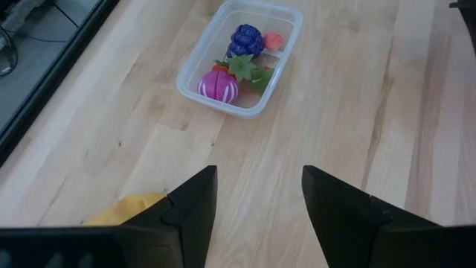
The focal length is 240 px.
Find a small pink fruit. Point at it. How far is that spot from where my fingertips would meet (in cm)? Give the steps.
Where the fingertips would meet: pixel (262, 178), depth ≈ 11.0 cm
Small pink fruit: pixel (217, 88), depth ≈ 30.1 cm
Ahead = object depth - fingertip depth = 30.1 - 11.0 = 19.1 cm
Right of the fingertips ≈ -3.8 cm
Down from the fingertips ≈ -7.9 cm
Distance = √(ahead² + right² + down²) = √(19.1² + (-3.8)² + (-7.9)²) = 21.0 cm
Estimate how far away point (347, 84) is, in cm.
32.9
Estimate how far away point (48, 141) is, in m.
0.368
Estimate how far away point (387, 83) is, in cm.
32.1
